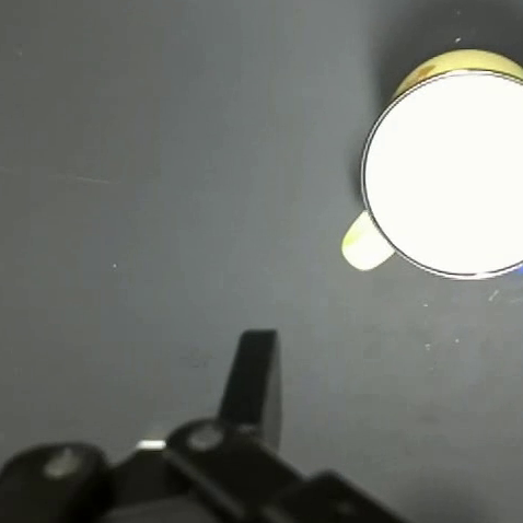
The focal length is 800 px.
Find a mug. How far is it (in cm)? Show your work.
Pixel: (469, 160)
Edges: (447, 276), (498, 54)
Size in the image = sqrt((498 - 447)^2 + (276 - 54)^2) = 228 px
Physical size ≈ 11.0 cm
Distance from the camera = focal length * physical size / size in the image = 800 * 11.0 / 228 = 38.6 cm
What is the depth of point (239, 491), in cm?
10.1
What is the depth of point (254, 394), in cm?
12.9
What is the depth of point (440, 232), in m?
0.370
